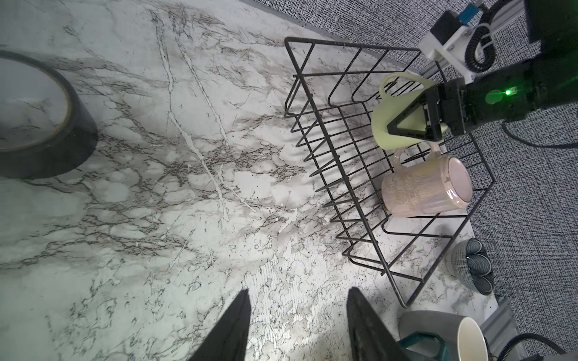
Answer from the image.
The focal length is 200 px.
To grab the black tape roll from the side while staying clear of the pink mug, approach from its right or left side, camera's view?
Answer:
left
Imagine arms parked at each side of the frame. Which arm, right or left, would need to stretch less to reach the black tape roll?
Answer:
left
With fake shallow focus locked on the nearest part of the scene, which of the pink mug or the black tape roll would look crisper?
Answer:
the black tape roll
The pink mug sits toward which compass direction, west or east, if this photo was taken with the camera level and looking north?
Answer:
east
